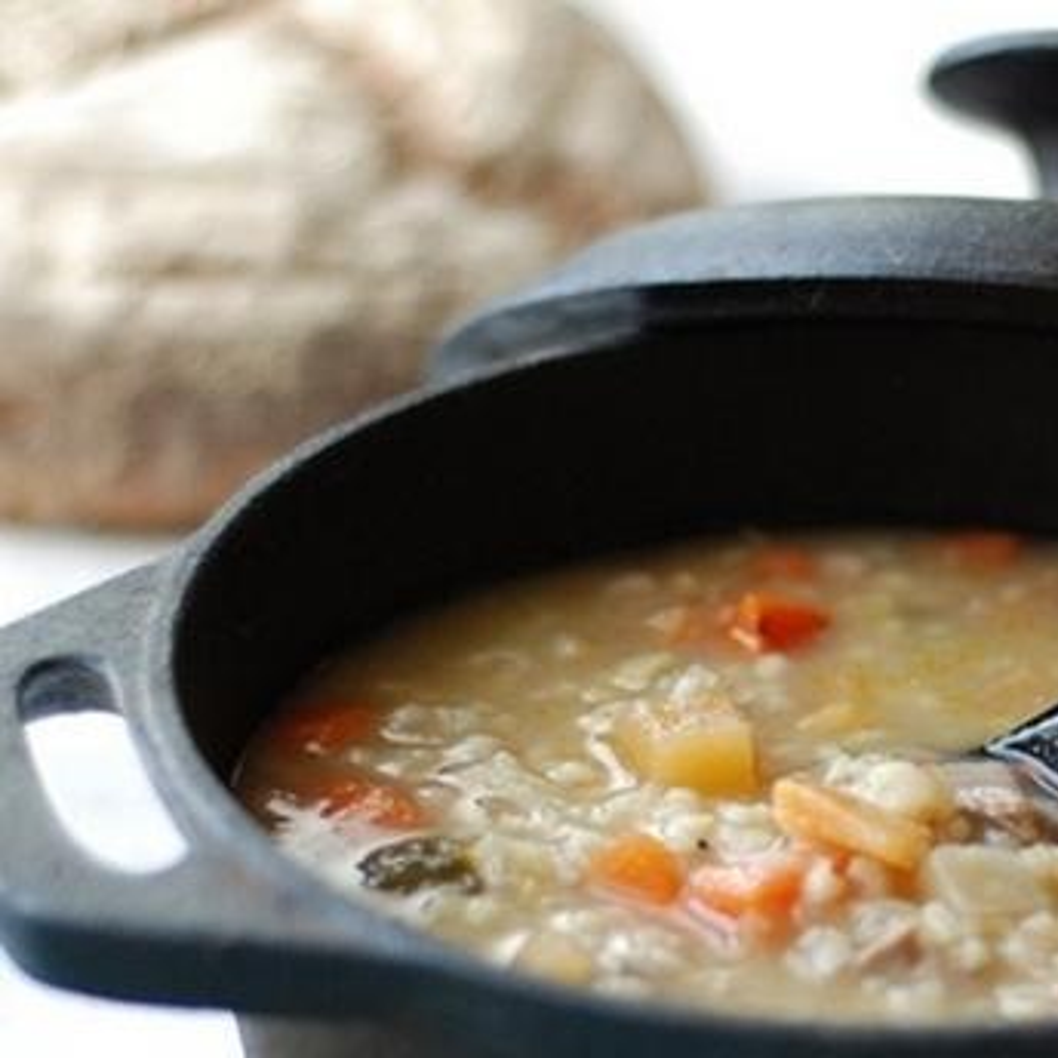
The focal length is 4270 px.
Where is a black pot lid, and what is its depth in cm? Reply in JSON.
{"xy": [1025, 247], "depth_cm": 67.1}
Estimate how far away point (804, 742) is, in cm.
66.2
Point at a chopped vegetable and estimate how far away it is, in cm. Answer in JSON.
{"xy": [847, 822], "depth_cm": 60.8}
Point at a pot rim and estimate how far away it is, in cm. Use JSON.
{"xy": [469, 973], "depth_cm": 52.1}
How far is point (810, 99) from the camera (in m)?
0.987
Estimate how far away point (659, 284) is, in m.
0.688
